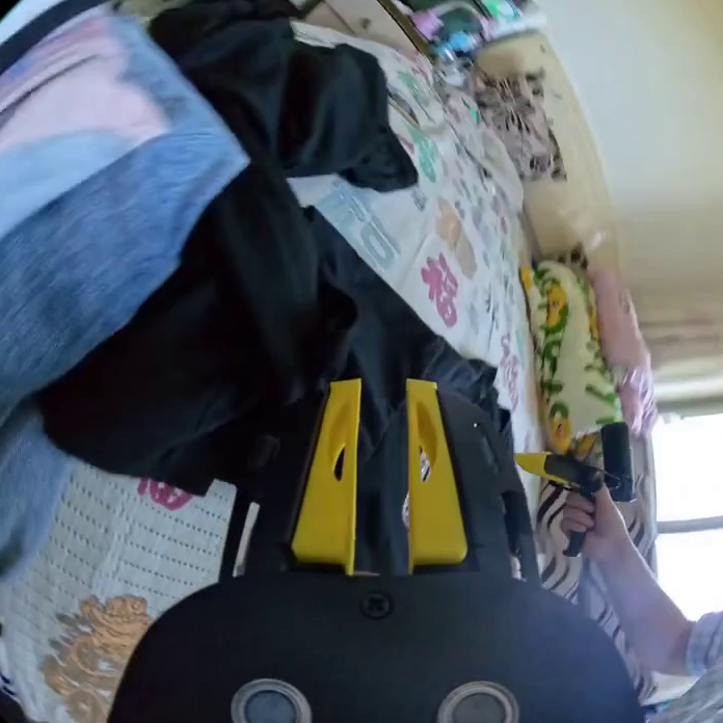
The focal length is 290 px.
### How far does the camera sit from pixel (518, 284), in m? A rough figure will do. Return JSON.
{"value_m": 1.05}

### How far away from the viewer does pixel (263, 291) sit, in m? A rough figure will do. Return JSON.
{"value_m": 0.15}

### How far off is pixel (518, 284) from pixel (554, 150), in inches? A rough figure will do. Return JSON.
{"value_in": 34}

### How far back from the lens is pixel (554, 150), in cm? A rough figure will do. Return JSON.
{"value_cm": 107}

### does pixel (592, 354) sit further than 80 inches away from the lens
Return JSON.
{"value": false}

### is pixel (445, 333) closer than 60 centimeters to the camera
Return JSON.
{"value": true}

